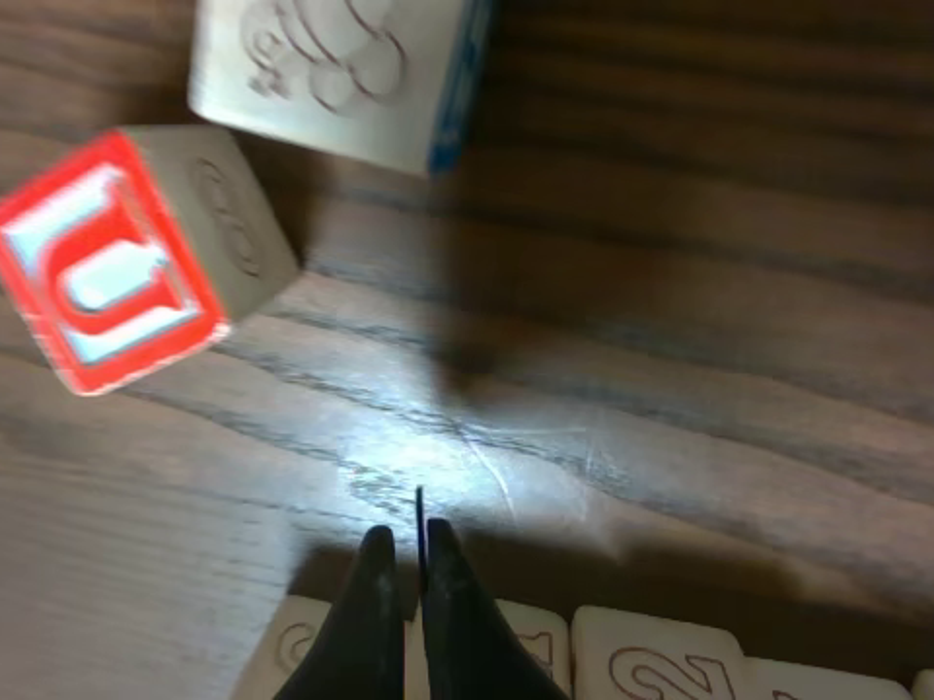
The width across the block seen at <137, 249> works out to 41 mm.
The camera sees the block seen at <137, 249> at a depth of 85 mm.
